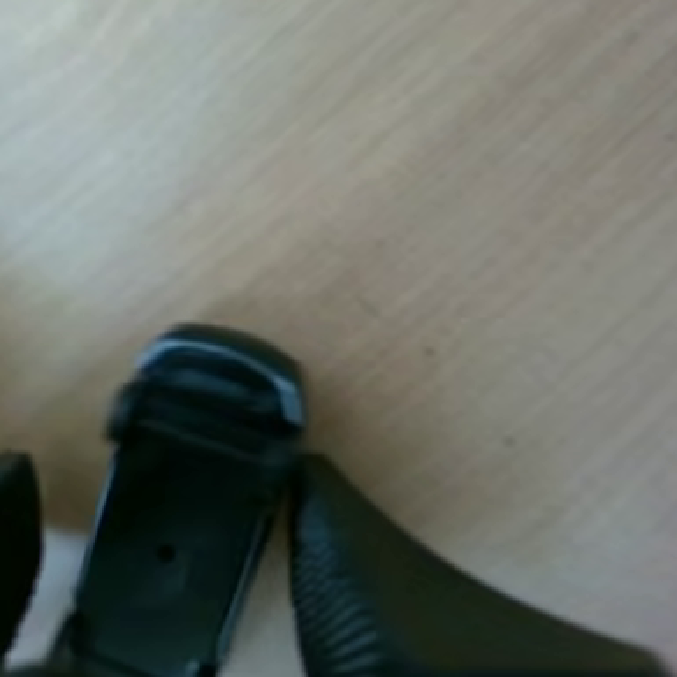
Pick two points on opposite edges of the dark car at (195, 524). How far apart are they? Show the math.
Physical size ≈ 2.6 cm
Endpoints: (104, 490), (261, 549)
Size in pixels = √((261 - 104)² + (549 - 490)²) = 168 px
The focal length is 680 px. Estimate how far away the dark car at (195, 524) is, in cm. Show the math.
Depth = focal length × physical size / size in pixels = 680 × 2.6 / 168 = 10.5 cm
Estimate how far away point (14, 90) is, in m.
0.13
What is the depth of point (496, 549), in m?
0.12
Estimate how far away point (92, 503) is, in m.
0.13
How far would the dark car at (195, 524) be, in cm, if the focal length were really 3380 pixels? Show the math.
Depth = focal length × physical size / size in pixels = 3380 × 2.6 / 168 = 52.3 cm
